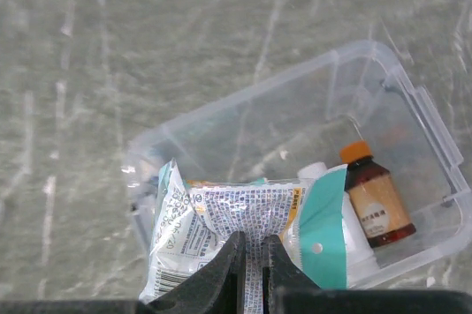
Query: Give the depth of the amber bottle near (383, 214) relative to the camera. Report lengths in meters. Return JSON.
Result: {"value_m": 0.309}
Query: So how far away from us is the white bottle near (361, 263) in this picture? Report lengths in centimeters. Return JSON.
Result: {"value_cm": 30.5}
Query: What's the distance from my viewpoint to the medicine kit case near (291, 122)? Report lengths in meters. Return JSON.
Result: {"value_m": 0.352}
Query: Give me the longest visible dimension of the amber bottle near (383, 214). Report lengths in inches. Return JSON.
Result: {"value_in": 3.9}
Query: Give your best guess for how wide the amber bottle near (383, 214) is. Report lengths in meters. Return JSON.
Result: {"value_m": 0.040}
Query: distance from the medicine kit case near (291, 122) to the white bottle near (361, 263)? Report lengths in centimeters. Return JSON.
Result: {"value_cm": 15.4}
